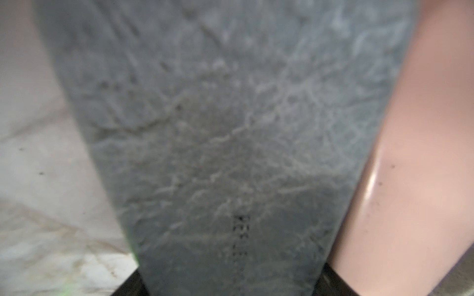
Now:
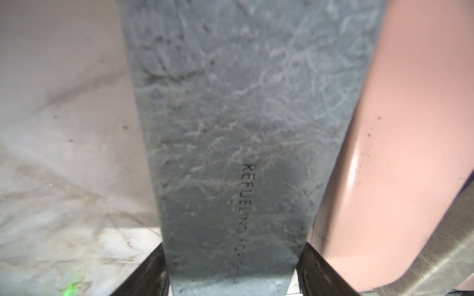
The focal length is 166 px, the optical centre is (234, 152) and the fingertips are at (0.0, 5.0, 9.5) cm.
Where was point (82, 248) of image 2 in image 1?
[62, 278]
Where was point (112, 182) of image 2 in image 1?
[91, 215]
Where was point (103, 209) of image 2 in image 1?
[82, 240]
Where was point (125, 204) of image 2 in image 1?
[106, 235]
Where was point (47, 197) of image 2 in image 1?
[19, 230]
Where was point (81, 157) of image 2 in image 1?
[55, 189]
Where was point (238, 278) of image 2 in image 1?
out of view
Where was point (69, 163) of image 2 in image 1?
[41, 196]
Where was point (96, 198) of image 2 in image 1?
[74, 231]
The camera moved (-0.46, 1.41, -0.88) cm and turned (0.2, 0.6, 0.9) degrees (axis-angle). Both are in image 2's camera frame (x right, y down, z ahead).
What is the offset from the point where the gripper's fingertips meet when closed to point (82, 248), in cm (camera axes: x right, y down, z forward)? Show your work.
Match in image 1: (62, 278)
Lens distortion: small
Corrected for the turn = (62, 278) rotated by (-0.2, -0.6, -0.9) degrees = (60, 283)
Disparity in y = 283 − 248 = 35 px
Pixels from centre = 283 − 152 = 131 px
Depth = (focal length × move down − pixels from centre × move ahead) ÷ disparity = (166 × 1.41 − 131 × (-0.88)) ÷ 35 = (234.06 − (-115.28)) ÷ 35 = 349.34 ÷ 35 = 10.0 cm
Right of the camera ≈ -9.1 cm
Down from the camera ≈ 5.4 cm
Offset = (right, down, depth) − fingertips = (-9.1, 5.4, 10.0) − (0.0, 5.0, 9.5) = (-9.1, 0.4, 0.5) cm
Between the fingers? no
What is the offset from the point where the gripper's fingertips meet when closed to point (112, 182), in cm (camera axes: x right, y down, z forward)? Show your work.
Match in image 1: (91, 215)
Lens distortion: small
Corrected for the turn = (91, 215) rotated by (-0.2, -0.6, -0.9) degrees = (89, 219)
Disparity in y = 219 − 182 = 37 px
Pixels from centre = 219 − 152 = 67 px
Depth = (focal length × move down − pixels from centre × move ahead) ÷ disparity = (166 × 1.41 − 67 × (-0.88)) ÷ 37 = (234.06 − (-58.96)) ÷ 37 = 293.02 ÷ 37 = 7.9 cm
Right of the camera = (x − centre x) × depth ÷ focal length = (112 − 234) × 7.9 ÷ 166 = -5.8 cm
Down from the camera = (y − centre y) × depth ÷ focal length = (182 − 152) × 7.9 ÷ 166 = 1.4 cm
Offset = (right, down, depth) − fingertips = (-5.8, 1.4, 7.9) − (0.0, 5.0, 9.5) = (-5.8, -3.6, -1.6) cm
Between the fingers? no
